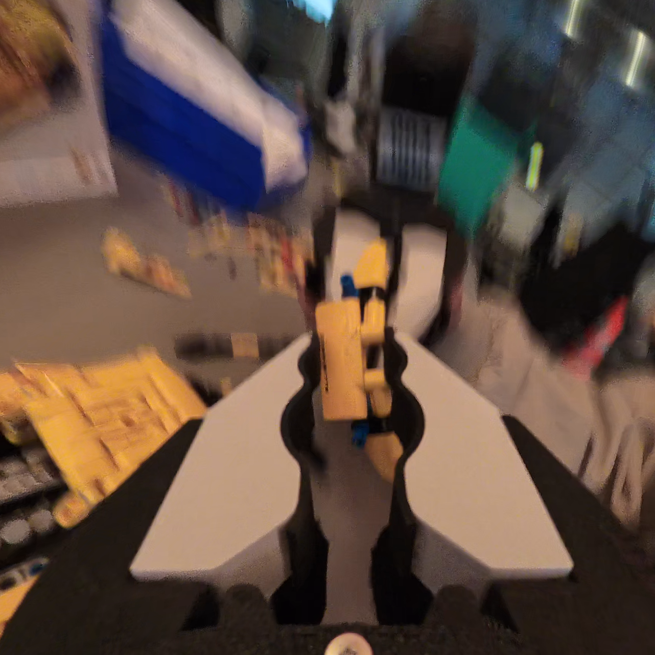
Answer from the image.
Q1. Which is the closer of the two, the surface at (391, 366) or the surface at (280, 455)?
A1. the surface at (280, 455)

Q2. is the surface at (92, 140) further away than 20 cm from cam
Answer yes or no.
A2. yes

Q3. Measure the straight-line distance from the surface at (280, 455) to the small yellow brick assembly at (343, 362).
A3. 6.1 cm

